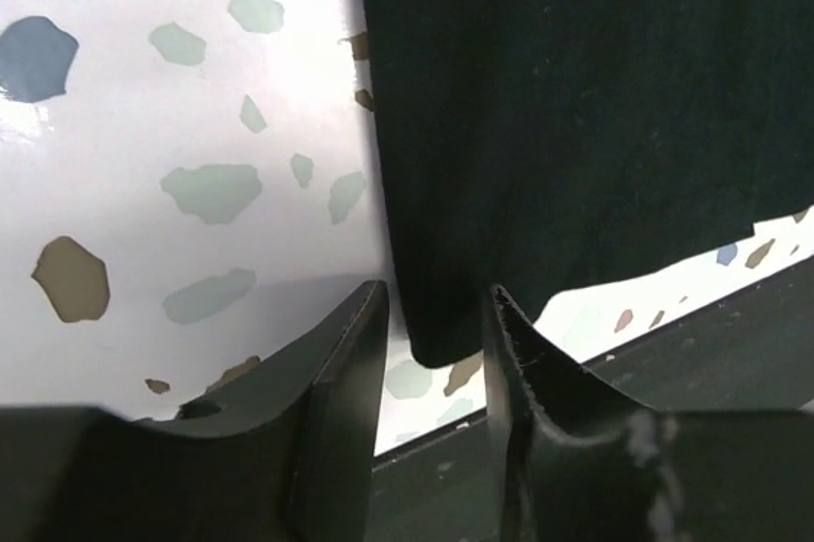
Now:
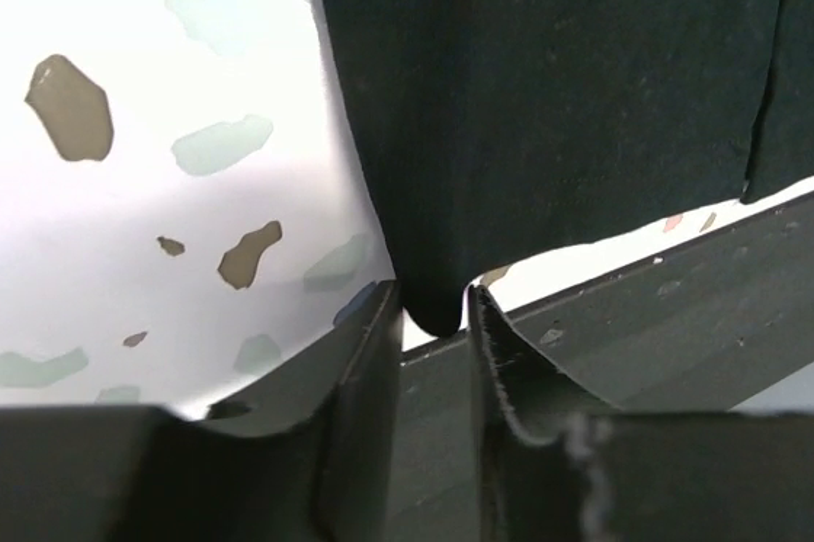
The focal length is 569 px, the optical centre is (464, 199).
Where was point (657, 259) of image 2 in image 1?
[610, 356]
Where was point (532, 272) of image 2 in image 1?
hidden
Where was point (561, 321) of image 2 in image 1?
hidden
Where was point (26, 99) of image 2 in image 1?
[32, 273]
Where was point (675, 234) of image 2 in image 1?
[625, 333]
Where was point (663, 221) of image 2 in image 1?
[615, 322]
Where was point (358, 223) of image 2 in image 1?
hidden
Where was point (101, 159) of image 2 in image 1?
[96, 316]
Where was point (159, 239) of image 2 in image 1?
[146, 380]
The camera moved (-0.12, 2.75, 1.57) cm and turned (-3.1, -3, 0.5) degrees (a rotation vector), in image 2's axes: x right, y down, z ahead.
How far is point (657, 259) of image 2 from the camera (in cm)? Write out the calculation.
In image 1: (610, 356)
Lens distortion: small
With the camera's turn undone = (610, 356) rotated by (3.1, 3, -0.5) degrees = (641, 324)
Shift in y = 324 − 259 = 65 px
Pixels from centre = 324 − 199 = 125 px
Depth = (focal length × move down − pixels from centre × move ahead) / shift = (569 × 2.75 − 125 × 1.57) / 65 = (1564.75 − 196.25) / 65 = 1368.5 / 65 = 21.1 cm
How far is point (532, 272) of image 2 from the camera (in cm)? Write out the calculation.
In image 1: hidden, so can't triangulate
Depth by eye ≈ 18.2 cm
